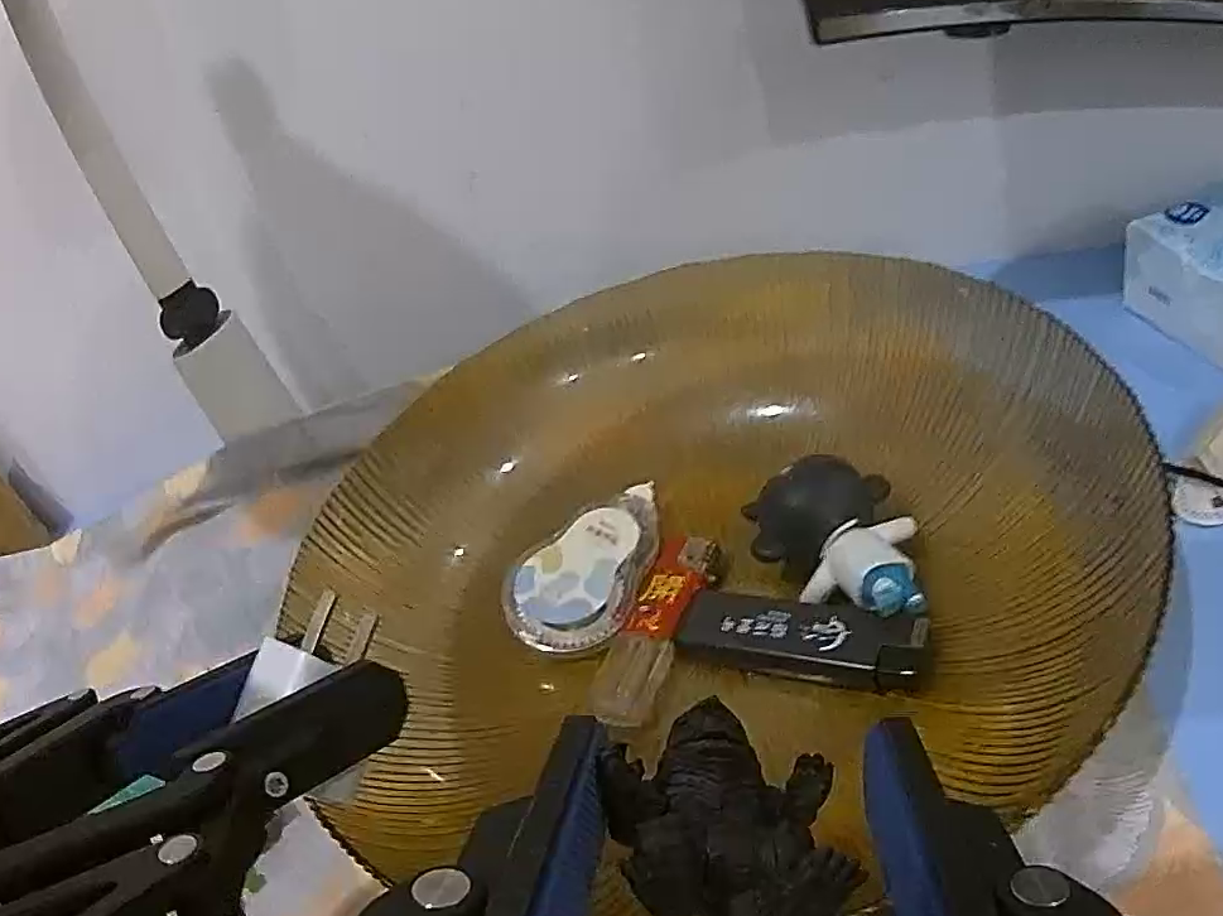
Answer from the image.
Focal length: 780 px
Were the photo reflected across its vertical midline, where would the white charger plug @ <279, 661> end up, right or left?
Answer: right
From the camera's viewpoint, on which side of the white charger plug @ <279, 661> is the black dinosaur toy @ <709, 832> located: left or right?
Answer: right
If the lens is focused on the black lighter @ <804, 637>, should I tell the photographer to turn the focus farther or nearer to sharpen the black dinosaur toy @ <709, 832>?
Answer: nearer
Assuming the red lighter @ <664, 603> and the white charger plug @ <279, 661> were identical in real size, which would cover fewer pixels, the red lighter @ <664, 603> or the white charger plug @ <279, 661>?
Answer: the red lighter
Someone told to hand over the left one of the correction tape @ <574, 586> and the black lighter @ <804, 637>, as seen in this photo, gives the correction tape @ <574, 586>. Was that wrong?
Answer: no
